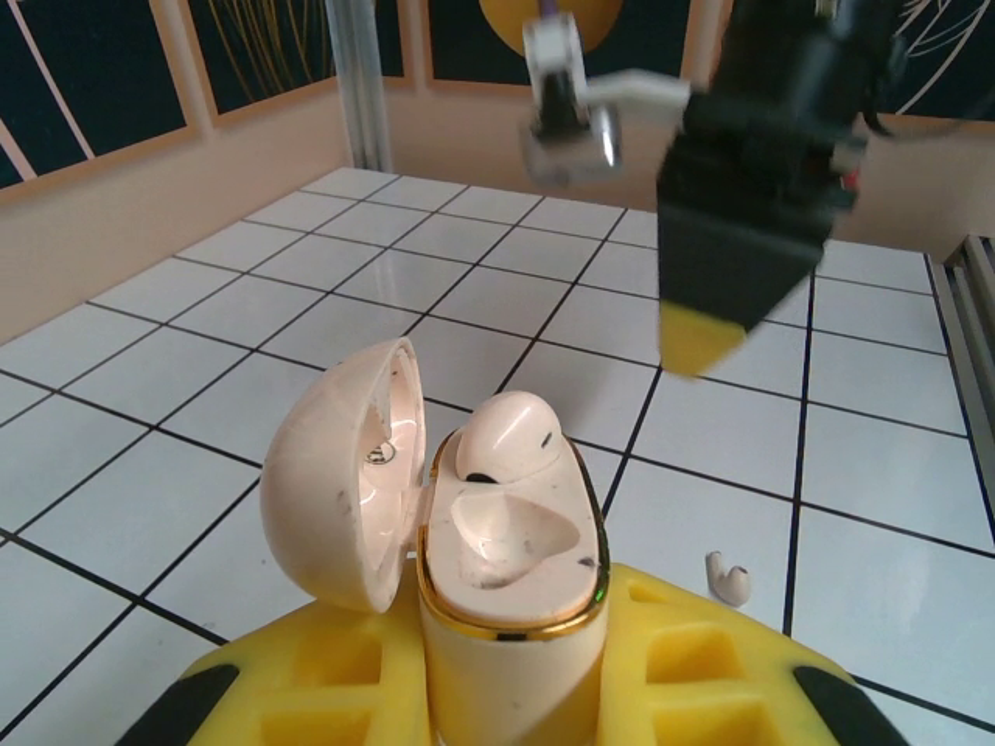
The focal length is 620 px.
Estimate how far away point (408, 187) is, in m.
0.77
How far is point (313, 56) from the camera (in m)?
0.75
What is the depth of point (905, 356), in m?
0.47
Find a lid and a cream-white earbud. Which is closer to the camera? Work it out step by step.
Lid: pixel (344, 467), depth ≈ 6.1 cm
Cream-white earbud: pixel (513, 435), depth ≈ 8.4 cm
Compare the depths: 6.1 < 8.4
Closer: lid
